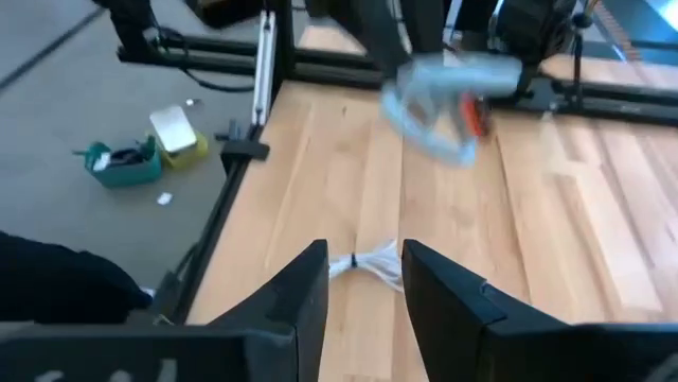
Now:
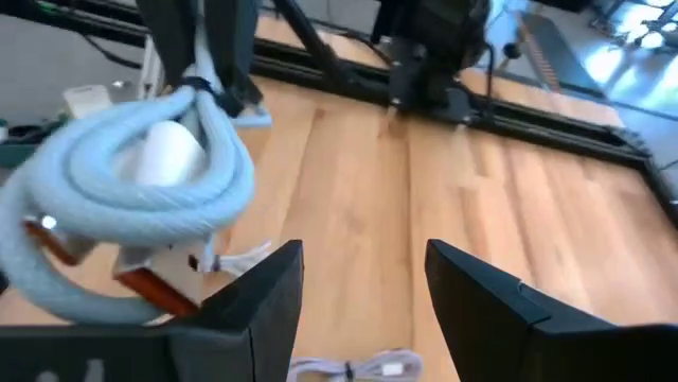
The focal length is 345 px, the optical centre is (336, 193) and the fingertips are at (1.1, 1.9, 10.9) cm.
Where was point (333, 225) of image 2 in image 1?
[441, 222]
